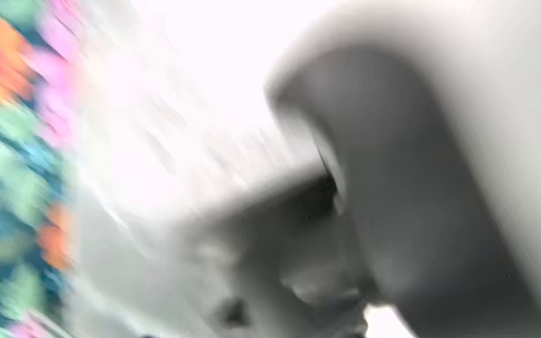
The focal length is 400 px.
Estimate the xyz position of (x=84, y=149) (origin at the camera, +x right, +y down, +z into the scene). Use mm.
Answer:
(-251, -26, 520)

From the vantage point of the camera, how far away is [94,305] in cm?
53.4

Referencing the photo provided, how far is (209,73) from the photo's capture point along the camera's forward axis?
0.396 meters

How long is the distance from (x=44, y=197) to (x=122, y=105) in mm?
234

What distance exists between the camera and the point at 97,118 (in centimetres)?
50.1

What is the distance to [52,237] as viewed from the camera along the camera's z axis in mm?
615

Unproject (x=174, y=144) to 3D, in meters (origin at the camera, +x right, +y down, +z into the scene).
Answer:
(-0.105, -0.027, 0.429)

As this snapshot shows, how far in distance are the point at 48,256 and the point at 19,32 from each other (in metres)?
0.320

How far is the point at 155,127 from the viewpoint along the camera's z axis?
0.444m

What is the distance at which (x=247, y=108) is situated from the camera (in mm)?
376

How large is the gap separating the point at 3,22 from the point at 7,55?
0.042 m

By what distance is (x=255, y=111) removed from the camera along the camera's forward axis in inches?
14.64

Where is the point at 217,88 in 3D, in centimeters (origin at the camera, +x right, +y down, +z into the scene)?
(-5.3, -7.7, 39.2)

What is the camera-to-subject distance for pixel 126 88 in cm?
46.4

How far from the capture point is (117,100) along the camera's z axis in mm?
476

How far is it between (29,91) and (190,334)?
386 mm

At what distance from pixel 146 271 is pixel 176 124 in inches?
6.76
